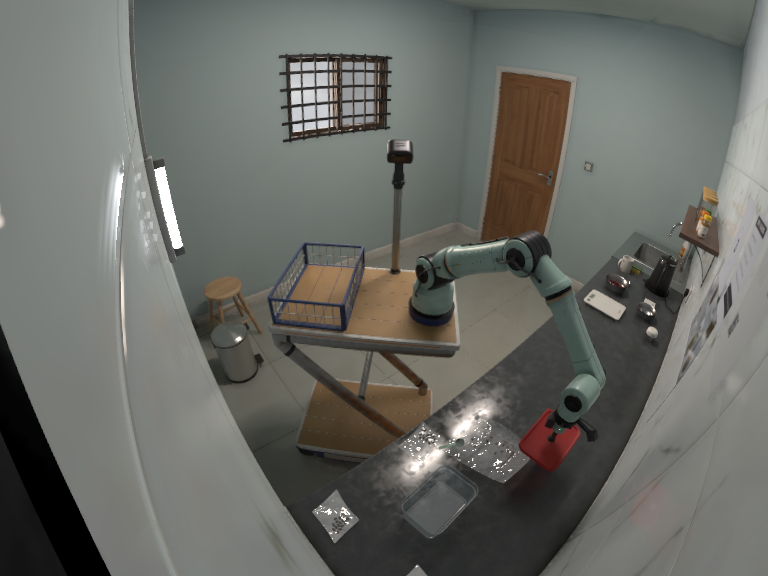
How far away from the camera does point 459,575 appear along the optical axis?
62.1 centimetres

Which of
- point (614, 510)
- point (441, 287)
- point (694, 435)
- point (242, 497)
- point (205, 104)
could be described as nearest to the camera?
point (242, 497)

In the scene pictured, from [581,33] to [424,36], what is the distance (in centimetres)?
146.8

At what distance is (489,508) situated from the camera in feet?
2.54

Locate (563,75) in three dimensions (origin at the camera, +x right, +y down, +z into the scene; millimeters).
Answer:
(1636, -1937, 2404)

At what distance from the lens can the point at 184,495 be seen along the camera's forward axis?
1.17 inches

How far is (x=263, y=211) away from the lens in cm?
255.3

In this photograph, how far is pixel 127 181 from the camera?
12.1 centimetres

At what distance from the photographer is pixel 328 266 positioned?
1.53 meters

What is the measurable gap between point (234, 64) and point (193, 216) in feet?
3.70

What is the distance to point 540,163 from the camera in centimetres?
301.3

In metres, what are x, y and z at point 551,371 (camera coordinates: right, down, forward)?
(0.651, 0.324, 1.196)

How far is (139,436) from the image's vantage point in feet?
0.10

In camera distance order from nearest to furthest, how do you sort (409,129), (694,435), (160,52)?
(694,435) < (160,52) < (409,129)

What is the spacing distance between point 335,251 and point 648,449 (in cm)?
294.3

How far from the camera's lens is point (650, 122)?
1980 millimetres

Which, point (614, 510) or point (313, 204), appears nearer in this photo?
point (614, 510)

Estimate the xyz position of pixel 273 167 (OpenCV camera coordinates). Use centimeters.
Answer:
(-84.9, -92.6, 242.9)

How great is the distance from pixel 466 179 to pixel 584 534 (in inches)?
149.62

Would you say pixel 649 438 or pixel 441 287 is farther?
pixel 441 287

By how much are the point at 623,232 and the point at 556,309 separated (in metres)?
2.58

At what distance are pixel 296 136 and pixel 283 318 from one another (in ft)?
6.04

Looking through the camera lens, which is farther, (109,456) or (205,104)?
(205,104)
